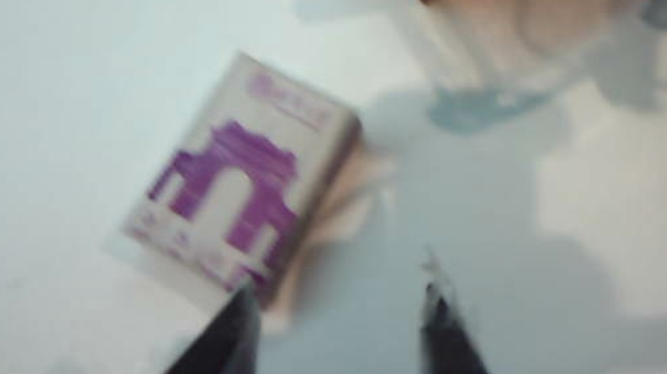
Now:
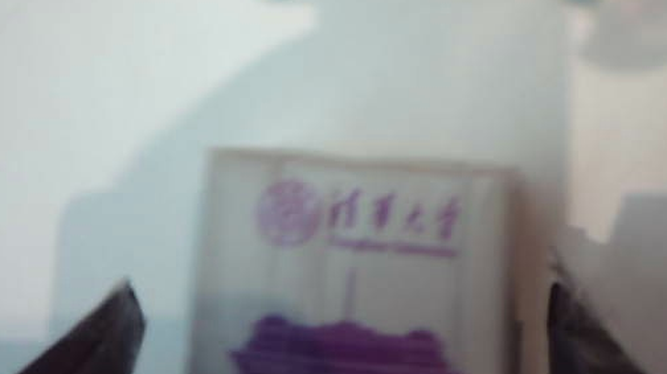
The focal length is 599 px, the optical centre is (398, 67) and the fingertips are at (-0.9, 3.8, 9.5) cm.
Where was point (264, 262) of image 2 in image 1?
[241, 99]
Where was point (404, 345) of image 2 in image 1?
[282, 155]
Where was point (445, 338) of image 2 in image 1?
[299, 159]
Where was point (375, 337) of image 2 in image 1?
[272, 146]
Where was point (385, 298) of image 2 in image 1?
[283, 134]
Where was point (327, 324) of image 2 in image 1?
[256, 133]
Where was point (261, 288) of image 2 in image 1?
[236, 109]
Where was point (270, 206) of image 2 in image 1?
[253, 81]
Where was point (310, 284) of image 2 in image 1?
[256, 116]
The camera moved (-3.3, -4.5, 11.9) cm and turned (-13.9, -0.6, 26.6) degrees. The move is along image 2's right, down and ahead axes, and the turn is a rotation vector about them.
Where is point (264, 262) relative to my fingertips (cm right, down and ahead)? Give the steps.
Same point in image 1: (241, 99)
Lens distortion: small
Without the rotation = (241, 99) rotated by (13.9, 0.6, -26.6) degrees = (245, 24)
Shift in y = 24 - 262 = -238 px
Pixels from centre = 24 - 67 = -43 px
Depth = (focal length × move down - pixels from centre × move ahead) / shift = (599 × (-4.5) - (-43) × 11.9) / (-238) = (-2695.5 - (-511.7)) / (-238) = -2183.8 / (-238) = 9.2 cm
Right of the camera = (x - centre x) × depth / focal length = (264 - 398) × 9.2 / 599 = -2.1 cm
Down from the camera = (y - centre y) × depth / focal length = (262 - 67) × 9.2 / 599 = 3.0 cm
From the fingertips = (right, down, depth) - fingertips = (-2.1, 3.0, 9.2) - (-0.9, 3.8, 9.5) = (-1.2, -0.8, -0.3) cm
Is that point where the fingertips would close? yes
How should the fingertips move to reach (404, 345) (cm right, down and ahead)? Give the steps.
Same point in image 1: (282, 155)
Lens distortion: small
Without the rotation = (282, 155) rotated by (13.9, 0.6, -26.6) degrees = (308, 55)
Shift in y = 55 - 345 = -290 px
Pixels from centre = 55 - 67 = -12 px
Depth = (focal length × move down - pixels from centre × move ahead) / shift = (599 × (-4.5) - (-12) × 11.9) / (-290) = (-2695.5 - (-142.8)) / (-290) = -2552.7 / (-290) = 8.8 cm
Right of the camera = (x - centre x) × depth / focal length = (404 - 398) × 8.8 / 599 = 0.1 cm
Down from the camera = (y - centre y) × depth / focal length = (345 - 67) × 8.8 / 599 = 4.1 cm
From the fingertips = (right, down, depth) - fingertips = (0.1, 4.1, 8.8) - (-0.9, 3.8, 9.5) = (1.0, 0.3, -0.7) cm
Is that point where the fingertips would close? yes
